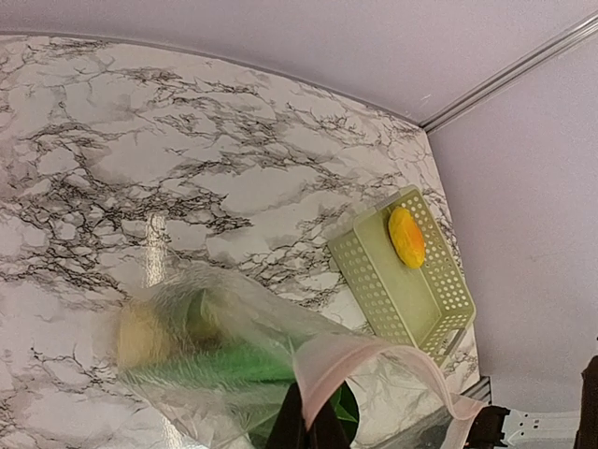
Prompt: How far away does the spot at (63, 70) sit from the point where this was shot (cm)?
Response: 34.4 cm

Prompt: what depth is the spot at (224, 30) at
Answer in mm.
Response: 474 mm

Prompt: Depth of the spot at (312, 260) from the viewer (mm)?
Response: 489 mm

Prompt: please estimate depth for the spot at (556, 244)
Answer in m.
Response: 0.563 m

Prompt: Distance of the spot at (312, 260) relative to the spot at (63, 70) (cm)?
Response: 50.5 cm

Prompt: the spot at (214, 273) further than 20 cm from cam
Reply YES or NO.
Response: YES

